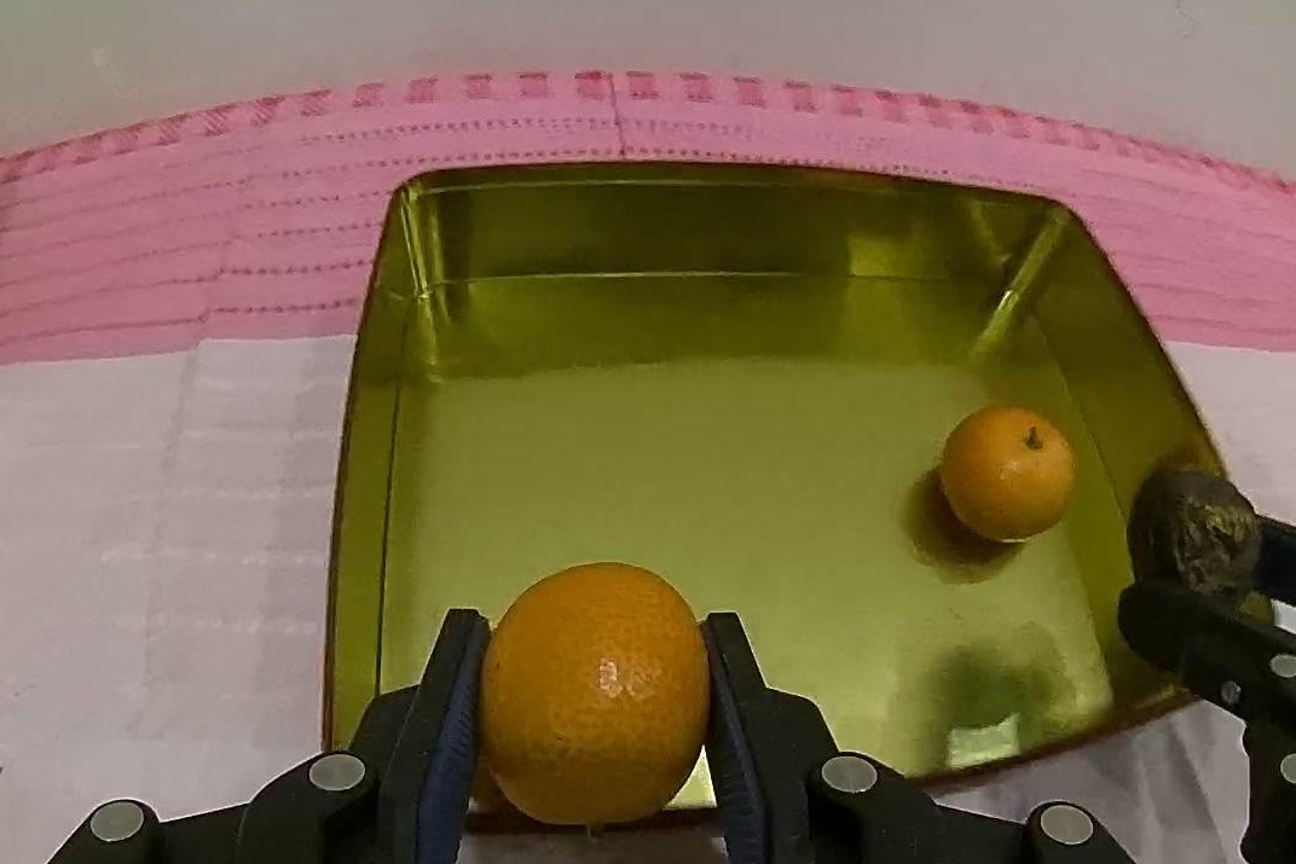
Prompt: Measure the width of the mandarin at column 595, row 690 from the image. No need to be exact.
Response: 3 cm

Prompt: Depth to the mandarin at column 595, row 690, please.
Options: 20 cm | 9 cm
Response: 9 cm

